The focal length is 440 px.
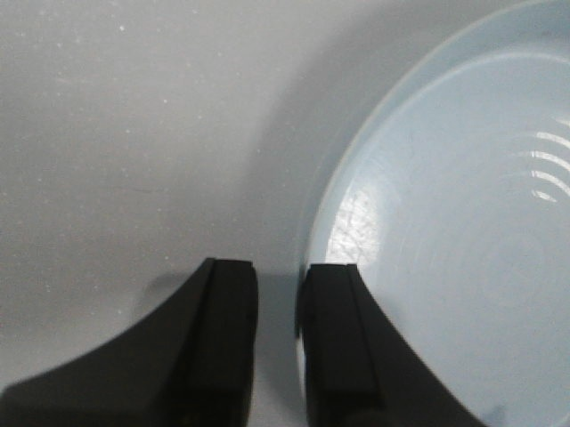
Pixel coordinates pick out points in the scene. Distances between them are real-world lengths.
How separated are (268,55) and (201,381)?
90 mm

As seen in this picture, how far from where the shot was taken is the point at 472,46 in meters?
0.140

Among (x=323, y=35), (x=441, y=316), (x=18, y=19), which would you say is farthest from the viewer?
(x=441, y=316)

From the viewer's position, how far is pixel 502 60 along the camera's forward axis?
145mm

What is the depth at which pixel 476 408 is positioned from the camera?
0.540ft

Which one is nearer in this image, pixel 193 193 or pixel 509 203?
pixel 193 193

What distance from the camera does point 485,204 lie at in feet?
0.501

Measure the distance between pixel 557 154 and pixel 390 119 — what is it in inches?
2.66

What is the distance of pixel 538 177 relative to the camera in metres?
0.157

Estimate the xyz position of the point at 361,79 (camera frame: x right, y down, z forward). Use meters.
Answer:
(0.023, -0.036, 0.137)

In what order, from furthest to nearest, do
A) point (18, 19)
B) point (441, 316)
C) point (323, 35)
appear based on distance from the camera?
point (441, 316), point (323, 35), point (18, 19)

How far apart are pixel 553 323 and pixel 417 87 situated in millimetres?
108

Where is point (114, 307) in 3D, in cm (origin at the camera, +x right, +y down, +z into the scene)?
(-4.9, 3.3, 12.7)

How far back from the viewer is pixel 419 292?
15.0 centimetres

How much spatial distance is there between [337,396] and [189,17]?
100mm

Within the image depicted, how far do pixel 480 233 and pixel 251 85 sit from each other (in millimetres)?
94

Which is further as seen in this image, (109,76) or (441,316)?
(441,316)

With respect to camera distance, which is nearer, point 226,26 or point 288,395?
point 226,26

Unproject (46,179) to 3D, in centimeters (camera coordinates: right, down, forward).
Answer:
(-6.3, -0.4, 11.6)

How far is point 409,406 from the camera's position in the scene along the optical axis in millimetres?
67

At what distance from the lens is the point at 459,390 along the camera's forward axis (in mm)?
161

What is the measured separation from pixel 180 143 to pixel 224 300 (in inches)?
1.96

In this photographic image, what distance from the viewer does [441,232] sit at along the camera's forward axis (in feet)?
0.490
